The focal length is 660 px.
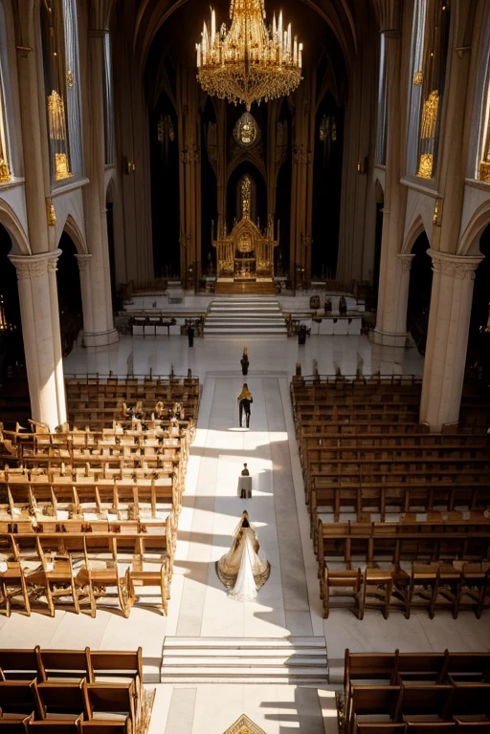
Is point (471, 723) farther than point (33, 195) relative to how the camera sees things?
No

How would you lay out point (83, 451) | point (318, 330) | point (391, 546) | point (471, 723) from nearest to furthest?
point (471, 723), point (391, 546), point (83, 451), point (318, 330)

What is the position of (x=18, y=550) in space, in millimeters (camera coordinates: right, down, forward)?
(-3910, 3166, 11477)

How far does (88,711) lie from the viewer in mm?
8008

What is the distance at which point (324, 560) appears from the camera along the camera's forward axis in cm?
1160

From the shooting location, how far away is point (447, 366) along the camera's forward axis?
17.7 metres

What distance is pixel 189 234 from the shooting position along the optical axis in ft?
119

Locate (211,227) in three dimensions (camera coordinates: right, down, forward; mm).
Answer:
(-1806, -7617, 36344)

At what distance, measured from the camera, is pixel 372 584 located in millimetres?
10727

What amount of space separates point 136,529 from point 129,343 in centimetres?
1665

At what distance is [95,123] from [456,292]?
579 inches

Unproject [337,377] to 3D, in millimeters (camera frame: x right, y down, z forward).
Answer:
(2913, 317, 20953)

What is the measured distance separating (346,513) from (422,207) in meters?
12.6

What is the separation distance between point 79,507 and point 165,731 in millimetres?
5148

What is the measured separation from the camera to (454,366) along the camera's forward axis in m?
17.7

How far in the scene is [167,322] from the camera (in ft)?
96.5

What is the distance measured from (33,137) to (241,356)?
12.3 meters

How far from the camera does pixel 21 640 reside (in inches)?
398

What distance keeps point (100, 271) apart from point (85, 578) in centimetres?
1707

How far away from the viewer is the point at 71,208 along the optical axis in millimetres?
22516

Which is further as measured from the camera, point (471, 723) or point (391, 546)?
point (391, 546)

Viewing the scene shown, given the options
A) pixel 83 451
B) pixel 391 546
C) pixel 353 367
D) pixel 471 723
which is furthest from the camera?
pixel 353 367

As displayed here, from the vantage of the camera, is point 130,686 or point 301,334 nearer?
point 130,686
